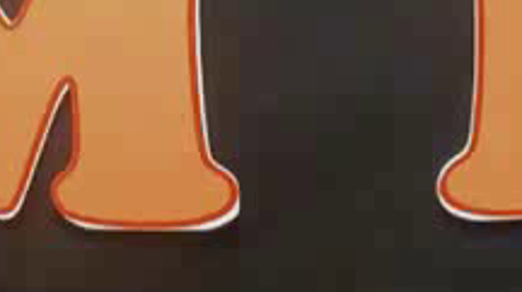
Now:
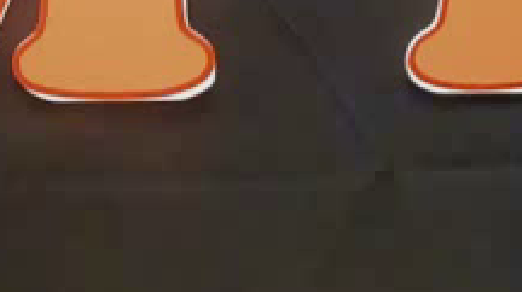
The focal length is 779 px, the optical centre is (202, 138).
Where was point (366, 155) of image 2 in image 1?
[405, 280]
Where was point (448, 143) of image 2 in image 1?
[491, 268]
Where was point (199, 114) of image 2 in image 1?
[230, 242]
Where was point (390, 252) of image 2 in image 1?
out of view
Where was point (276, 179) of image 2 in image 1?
out of view
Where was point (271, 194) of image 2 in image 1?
out of view
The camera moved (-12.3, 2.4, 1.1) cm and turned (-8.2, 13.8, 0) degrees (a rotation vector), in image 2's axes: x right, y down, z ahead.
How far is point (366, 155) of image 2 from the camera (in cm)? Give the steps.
In image 1: (405, 280)
Lens distortion: too large to triangulate
Estimated depth ≈ 62.4 cm
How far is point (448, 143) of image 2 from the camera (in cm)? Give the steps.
In image 1: (491, 268)
Lens distortion: too large to triangulate
Estimated depth ≈ 63.1 cm
